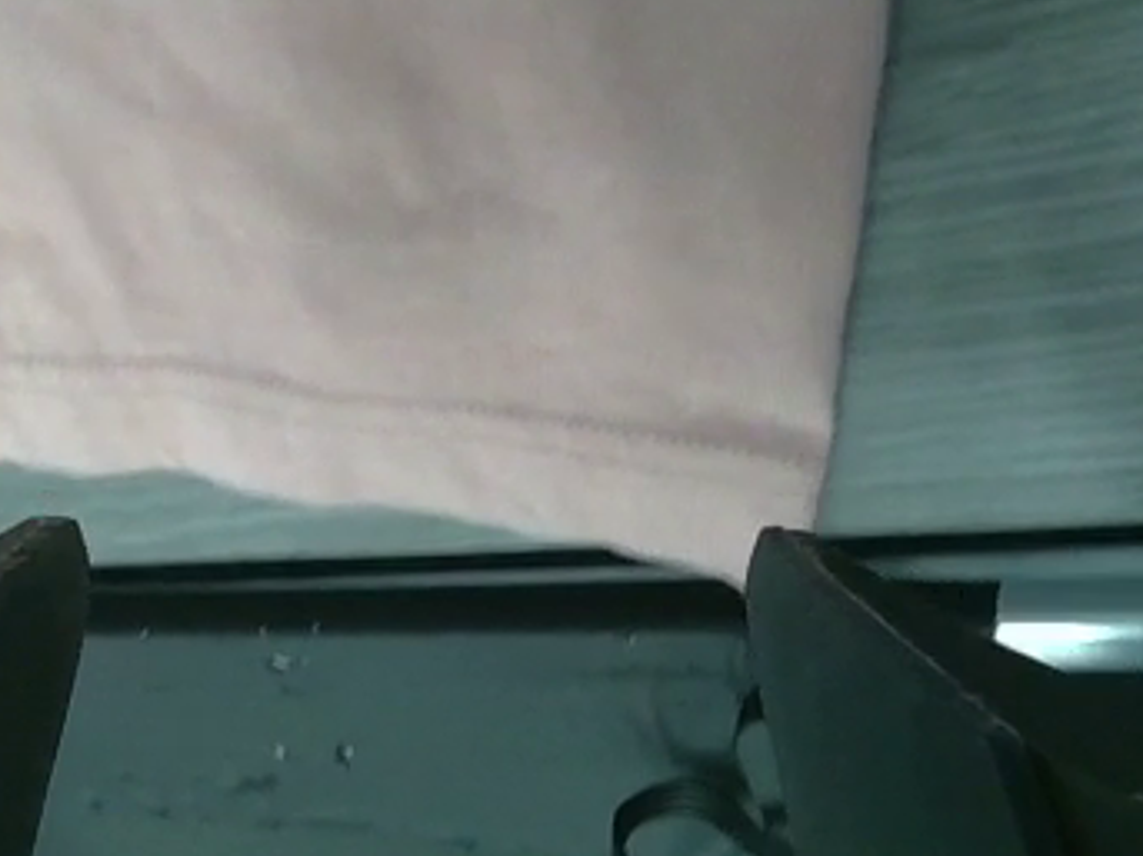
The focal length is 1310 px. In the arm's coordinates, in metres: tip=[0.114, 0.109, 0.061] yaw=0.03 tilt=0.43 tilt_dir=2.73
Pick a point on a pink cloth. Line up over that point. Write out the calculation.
Pink cloth: at (278, 38)
Where the gripper would land: (545, 313)
Gap right in the image ≈ -0.039 m
Gap up in the image ≈ 0.035 m
Image right, in the arm's axes = (cos(yaw), sin(yaw)) = (cos(0.03), sin(0.03)) = (1.000, 0.030)
Image up, in the arm's axes = (-sin(yaw), cos(yaw)) = (-0.030, 1.000)
Move = gap right × image right + gap up × image up = -0.039 × (1.000, 0.030) + 0.035 × (-0.030, 1.000) = (-0.040, 0.034) m
Target = tip + move = (0.114, 0.109) + (-0.040, 0.034) = (0.074, 0.143) m
Distance to move = √((-0.040)² + 0.034²) = 0.052 m
Lined up before the move (within 0.02 m)? 0.052 ≥ 0.02, so no
